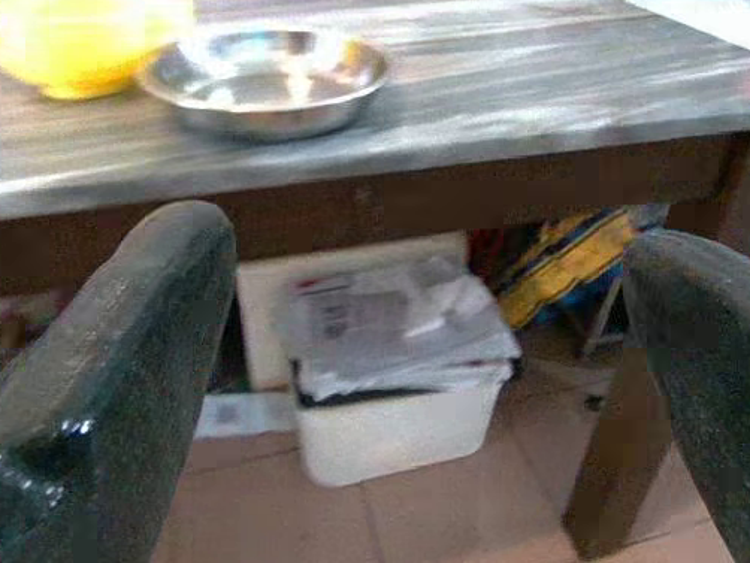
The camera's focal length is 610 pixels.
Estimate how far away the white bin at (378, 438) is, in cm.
96.6
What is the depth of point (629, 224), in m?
0.84
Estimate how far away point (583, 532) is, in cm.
85.8
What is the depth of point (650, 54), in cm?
54.1
